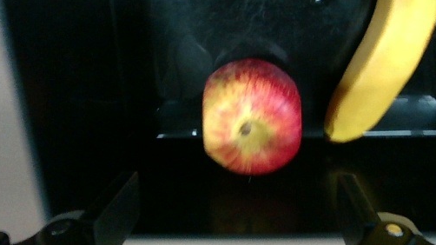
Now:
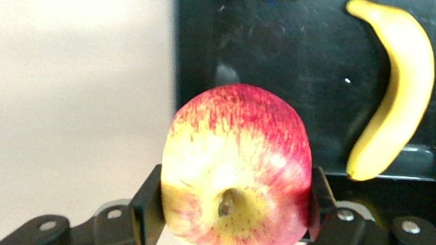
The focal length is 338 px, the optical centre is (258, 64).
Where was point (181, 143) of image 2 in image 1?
moved
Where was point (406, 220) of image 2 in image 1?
on the gripper
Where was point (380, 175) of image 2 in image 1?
[368, 131]
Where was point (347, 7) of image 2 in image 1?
out of view
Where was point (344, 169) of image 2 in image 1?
[321, 128]
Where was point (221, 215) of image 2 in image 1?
moved
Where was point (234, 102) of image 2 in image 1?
moved
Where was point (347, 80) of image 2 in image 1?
out of view
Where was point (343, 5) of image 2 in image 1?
out of view
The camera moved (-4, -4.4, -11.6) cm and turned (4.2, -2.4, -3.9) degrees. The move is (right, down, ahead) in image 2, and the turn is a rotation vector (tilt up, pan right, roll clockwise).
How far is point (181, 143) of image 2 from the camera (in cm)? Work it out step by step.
In image 1: it moved, so can't triangulate
Depth ≈ 13.2 cm
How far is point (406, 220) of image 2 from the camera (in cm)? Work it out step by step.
In image 1: it moves with the camera, so can't triangulate
Depth ≈ 10.9 cm
